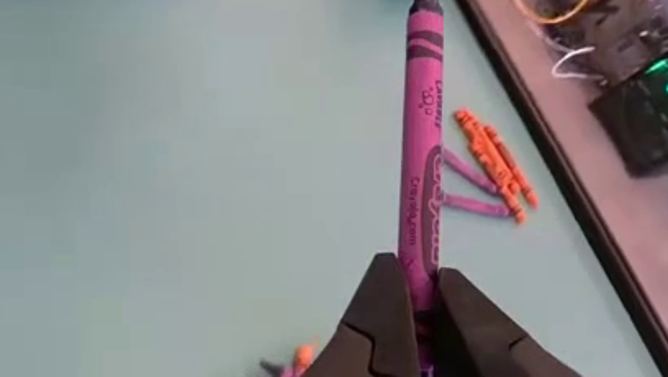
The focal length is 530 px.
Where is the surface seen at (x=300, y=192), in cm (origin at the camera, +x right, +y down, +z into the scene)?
(-2.1, 0.3, 35.2)

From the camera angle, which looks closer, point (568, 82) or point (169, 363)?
point (169, 363)

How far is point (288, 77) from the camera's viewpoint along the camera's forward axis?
398 millimetres

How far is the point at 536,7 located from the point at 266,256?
2619mm

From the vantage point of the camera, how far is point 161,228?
29.3 centimetres

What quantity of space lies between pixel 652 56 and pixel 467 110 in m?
2.371

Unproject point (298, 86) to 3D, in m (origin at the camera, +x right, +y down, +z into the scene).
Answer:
(-0.025, -0.076, 0.400)

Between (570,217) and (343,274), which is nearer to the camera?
(343,274)

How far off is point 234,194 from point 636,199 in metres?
2.216

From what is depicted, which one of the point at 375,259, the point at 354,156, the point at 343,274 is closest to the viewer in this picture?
the point at 375,259

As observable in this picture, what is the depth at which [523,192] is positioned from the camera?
1.563 ft

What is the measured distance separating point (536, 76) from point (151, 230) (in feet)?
7.110

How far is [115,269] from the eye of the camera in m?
0.270

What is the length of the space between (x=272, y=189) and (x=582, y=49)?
8.670 ft

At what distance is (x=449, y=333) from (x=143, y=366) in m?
0.214

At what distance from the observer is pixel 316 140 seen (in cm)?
38.1

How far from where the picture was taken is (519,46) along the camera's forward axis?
224.1 centimetres

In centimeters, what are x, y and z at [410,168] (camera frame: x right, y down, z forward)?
(1.5, -0.4, 10.4)

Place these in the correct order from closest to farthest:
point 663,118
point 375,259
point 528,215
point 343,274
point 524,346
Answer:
point 524,346
point 375,259
point 343,274
point 528,215
point 663,118

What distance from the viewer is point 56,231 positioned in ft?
0.869

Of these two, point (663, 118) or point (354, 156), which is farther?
point (663, 118)

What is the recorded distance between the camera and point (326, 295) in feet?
1.060

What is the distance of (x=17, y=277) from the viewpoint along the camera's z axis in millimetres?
246
